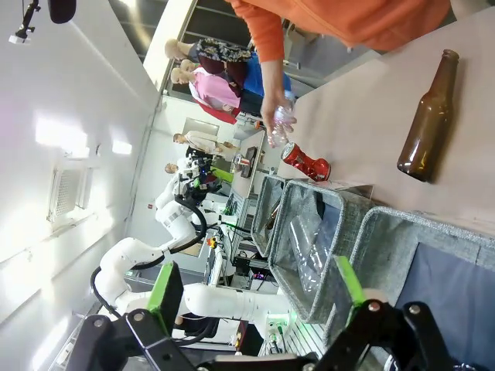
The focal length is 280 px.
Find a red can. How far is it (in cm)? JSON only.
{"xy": [317, 169], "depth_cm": 67.2}
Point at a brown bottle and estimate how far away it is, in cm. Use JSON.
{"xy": [430, 127], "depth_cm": 31.4}
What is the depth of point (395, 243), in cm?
35.6
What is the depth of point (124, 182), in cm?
474.7
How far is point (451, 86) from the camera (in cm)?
29.4
